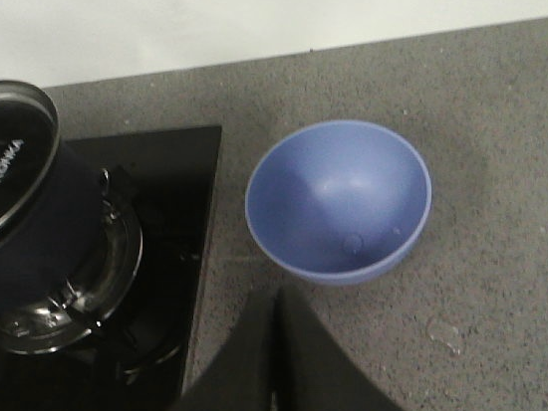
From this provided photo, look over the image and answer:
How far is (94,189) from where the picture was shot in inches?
16.82

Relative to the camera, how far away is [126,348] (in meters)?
0.44

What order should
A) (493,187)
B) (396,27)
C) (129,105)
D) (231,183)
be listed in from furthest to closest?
(129,105) → (396,27) → (231,183) → (493,187)

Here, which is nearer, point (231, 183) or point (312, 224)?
point (312, 224)

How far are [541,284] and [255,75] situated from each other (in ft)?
1.24

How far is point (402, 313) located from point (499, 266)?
8.9cm

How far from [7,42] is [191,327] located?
423mm

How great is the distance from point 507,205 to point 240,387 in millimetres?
409

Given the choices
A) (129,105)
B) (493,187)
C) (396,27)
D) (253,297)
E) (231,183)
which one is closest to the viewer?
(253,297)

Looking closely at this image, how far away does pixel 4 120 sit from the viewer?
407mm

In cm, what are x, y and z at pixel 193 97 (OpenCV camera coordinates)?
(-9.8, -13.2, 59.2)

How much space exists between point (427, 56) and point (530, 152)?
159 millimetres

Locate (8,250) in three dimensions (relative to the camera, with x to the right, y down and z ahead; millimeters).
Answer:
(-188, 32, 352)

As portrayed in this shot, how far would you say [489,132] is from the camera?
0.47m

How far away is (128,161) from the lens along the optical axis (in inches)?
21.95

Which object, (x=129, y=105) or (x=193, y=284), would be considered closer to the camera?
(x=193, y=284)

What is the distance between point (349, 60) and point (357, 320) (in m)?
0.31

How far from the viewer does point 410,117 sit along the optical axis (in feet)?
1.63

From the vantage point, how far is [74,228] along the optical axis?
397 mm

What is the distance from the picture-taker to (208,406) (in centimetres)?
6.9

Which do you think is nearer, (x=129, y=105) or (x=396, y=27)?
(x=396, y=27)

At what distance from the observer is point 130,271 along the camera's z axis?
0.47 meters

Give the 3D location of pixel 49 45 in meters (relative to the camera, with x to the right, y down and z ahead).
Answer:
(-0.272, -0.195, 0.594)
